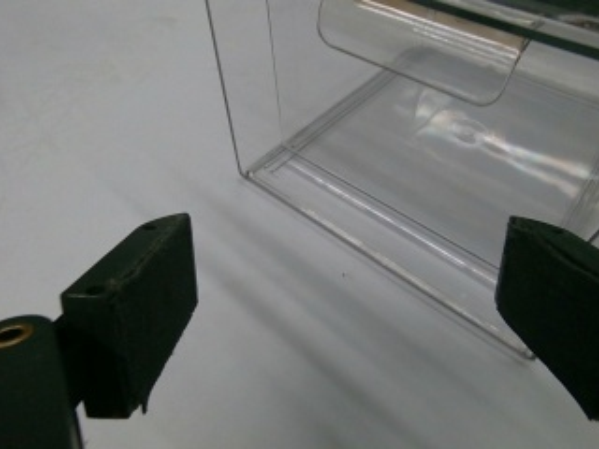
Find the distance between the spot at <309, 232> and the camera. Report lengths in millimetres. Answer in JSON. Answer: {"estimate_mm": 194}
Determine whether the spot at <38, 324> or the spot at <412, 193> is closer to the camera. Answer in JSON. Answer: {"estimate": "spot at <38, 324>"}
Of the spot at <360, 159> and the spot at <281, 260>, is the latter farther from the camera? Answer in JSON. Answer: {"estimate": false}
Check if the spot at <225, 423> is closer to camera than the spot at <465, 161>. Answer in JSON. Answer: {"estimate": true}
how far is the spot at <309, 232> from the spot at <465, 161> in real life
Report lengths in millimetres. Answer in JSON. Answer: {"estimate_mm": 99}
